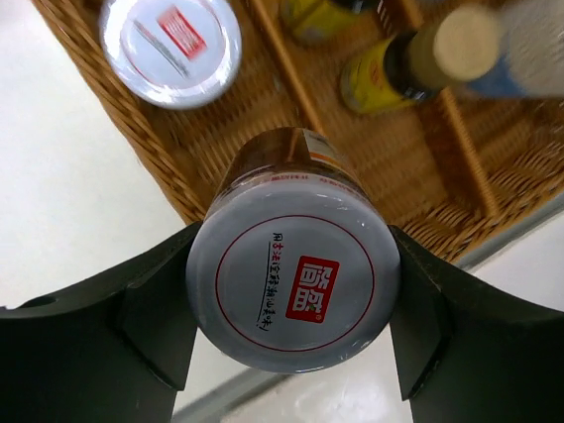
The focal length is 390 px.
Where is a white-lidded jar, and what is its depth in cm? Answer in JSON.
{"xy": [293, 264], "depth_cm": 10.5}
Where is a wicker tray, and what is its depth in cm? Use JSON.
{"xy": [452, 170], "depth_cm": 30.9}
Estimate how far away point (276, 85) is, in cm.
28.6
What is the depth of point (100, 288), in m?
0.084
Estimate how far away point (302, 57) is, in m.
0.286
